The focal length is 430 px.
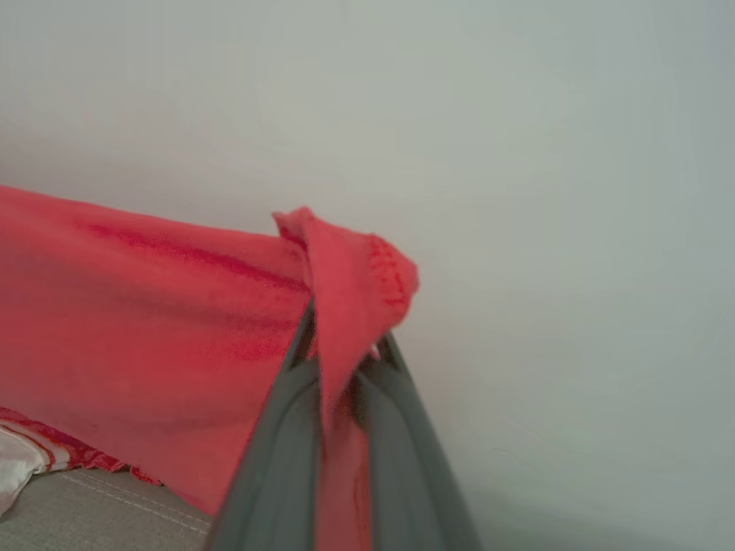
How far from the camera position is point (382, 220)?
8.52 inches

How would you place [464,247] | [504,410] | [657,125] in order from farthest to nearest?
[504,410] → [464,247] → [657,125]

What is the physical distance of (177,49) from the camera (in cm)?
18.0

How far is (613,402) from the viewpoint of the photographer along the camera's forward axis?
0.882 feet

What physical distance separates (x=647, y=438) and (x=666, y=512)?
0.345 ft

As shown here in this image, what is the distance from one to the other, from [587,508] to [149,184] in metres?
0.402

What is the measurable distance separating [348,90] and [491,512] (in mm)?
367

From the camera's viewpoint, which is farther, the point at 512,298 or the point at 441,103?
the point at 512,298

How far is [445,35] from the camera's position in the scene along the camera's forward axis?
0.164 meters

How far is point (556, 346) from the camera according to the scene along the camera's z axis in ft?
0.819

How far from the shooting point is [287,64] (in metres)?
0.178

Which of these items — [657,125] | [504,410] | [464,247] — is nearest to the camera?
[657,125]

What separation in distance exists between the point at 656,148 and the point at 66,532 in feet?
1.207

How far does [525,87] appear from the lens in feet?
0.558

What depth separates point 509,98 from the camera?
6.84 inches

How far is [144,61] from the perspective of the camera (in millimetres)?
186

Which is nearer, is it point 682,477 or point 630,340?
point 630,340

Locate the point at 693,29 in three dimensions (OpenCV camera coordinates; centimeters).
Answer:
(11.3, -8.5, 15.1)

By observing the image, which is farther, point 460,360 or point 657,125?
point 460,360

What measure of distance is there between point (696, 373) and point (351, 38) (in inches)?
9.95

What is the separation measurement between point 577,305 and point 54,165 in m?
0.299

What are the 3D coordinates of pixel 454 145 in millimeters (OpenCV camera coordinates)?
(37, -57, 188)

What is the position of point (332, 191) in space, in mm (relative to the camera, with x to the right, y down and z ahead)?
(-17, -42, 211)
